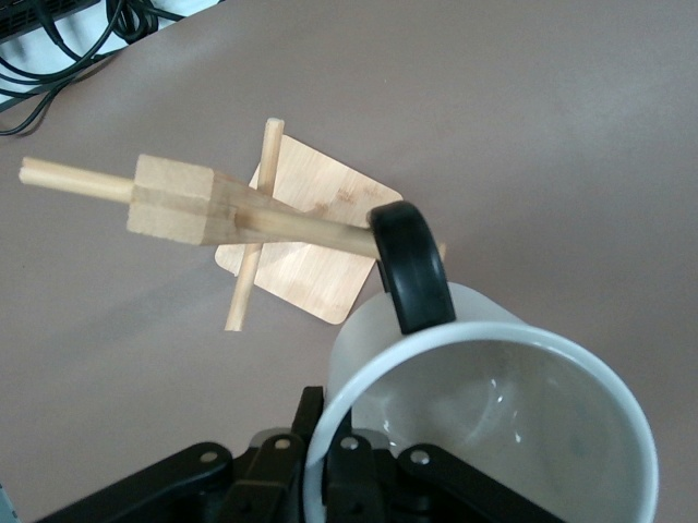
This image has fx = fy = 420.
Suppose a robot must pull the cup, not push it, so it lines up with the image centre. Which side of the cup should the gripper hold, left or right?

left

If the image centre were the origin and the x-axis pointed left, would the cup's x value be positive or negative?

negative

